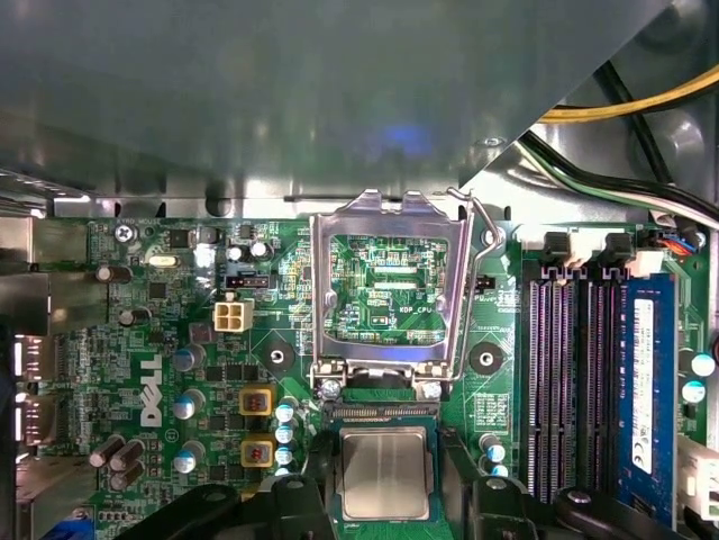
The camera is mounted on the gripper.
Measured from the camera, the surface at [463, 408] is 16.0 centimeters away.
Along the camera's viewing axis, the surface at [674, 476] is 12.6 centimeters out.
In this image, the depth of the surface at [699, 520] is roughly 14.2 centimeters.
Going straight from the surface at [470, 356] to the surface at [699, 520] covers 8.8 centimeters.
The distance from the camera to the surface at [466, 459] is 13.1 centimeters.
A string stretched from the surface at [674, 476] to the surface at [199, 228] would measure 16.9 centimeters.
From where the picture was taken, the surface at [199, 228] is about 16.0 centimeters away.
The 3D distance between the surface at [466, 459] and the surface at [578, 352] comes to 5.9 centimeters.
